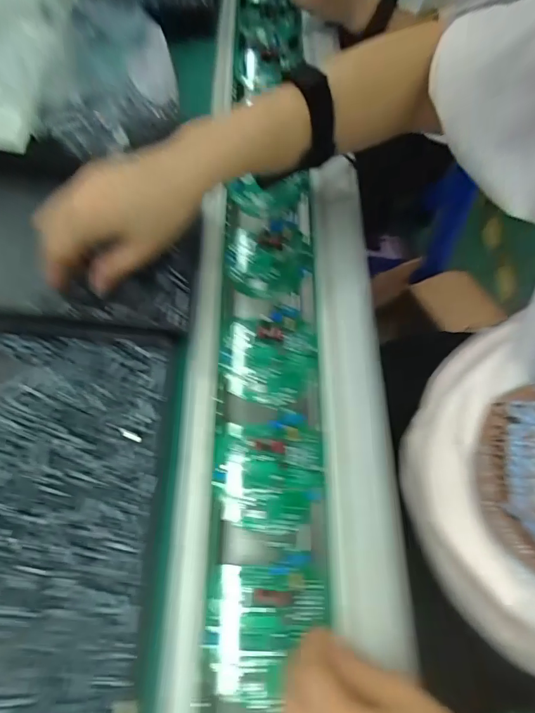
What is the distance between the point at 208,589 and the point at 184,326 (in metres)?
0.20

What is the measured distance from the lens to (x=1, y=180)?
14.19 inches

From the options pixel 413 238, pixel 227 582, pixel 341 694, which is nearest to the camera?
pixel 341 694

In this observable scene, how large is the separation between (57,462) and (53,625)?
0.327ft

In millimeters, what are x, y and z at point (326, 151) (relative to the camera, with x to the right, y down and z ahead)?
(52, -179, 355)

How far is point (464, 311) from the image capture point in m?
1.41

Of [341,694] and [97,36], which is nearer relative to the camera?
[341,694]

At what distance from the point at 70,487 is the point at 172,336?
5.26 inches

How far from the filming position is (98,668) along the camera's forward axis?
0.25 m

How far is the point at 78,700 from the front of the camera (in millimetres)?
240

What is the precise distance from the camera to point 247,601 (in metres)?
0.29

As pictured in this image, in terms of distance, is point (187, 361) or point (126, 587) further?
point (187, 361)

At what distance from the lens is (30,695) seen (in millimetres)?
239

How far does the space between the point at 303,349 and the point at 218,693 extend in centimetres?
26.0

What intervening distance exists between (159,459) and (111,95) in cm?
35.8

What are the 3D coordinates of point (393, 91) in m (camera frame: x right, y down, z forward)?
(0.109, -0.228, 0.349)

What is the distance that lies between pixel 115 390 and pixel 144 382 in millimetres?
23

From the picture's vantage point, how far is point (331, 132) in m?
0.34

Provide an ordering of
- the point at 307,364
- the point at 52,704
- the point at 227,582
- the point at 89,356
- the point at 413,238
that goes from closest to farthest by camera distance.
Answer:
1. the point at 52,704
2. the point at 227,582
3. the point at 89,356
4. the point at 307,364
5. the point at 413,238

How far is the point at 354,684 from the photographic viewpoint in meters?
0.22

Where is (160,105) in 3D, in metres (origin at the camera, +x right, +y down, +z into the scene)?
(-0.110, -0.257, 0.415)

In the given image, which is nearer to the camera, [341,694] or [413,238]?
[341,694]

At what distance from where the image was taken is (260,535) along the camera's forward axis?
0.31 metres
